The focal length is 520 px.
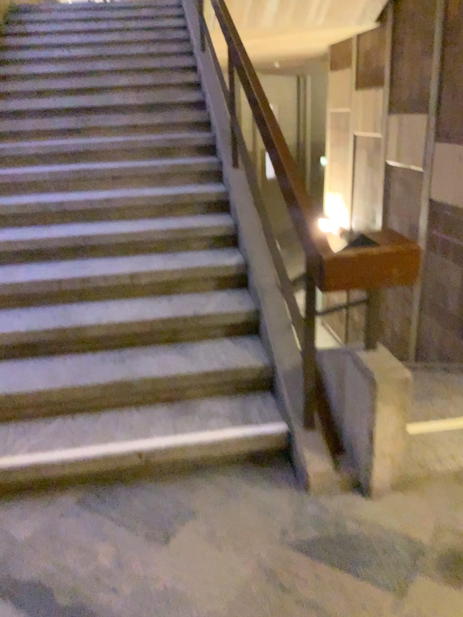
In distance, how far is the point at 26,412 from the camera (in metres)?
2.31

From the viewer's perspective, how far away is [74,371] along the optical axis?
2.39 metres

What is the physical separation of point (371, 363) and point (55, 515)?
4.22ft

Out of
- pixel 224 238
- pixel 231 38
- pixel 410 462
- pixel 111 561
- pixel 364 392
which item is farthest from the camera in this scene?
pixel 224 238

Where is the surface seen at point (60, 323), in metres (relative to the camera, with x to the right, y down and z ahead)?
(-0.83, 0.10, 2.52)

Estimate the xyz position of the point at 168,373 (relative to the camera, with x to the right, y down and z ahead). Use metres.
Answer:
(-0.28, 0.33, 2.35)

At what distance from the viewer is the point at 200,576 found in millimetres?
1629

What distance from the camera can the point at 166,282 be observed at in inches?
112

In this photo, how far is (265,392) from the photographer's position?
236 centimetres

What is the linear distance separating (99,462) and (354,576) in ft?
3.38

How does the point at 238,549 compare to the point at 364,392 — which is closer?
the point at 238,549

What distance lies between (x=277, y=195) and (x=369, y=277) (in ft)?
2.76

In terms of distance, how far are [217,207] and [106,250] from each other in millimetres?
792

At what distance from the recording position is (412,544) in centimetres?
173

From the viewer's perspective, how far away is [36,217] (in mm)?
3258

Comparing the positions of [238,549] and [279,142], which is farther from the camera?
[279,142]

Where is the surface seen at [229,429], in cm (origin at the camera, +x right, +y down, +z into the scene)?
(-1, 54, 218)

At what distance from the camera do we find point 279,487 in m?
2.03

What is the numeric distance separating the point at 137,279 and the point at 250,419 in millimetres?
1041

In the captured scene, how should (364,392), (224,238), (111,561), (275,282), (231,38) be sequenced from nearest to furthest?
(111,561)
(364,392)
(275,282)
(231,38)
(224,238)

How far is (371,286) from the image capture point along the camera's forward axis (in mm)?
1648

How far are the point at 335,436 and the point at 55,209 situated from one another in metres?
2.21

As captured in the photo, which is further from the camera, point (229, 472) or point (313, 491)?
point (229, 472)
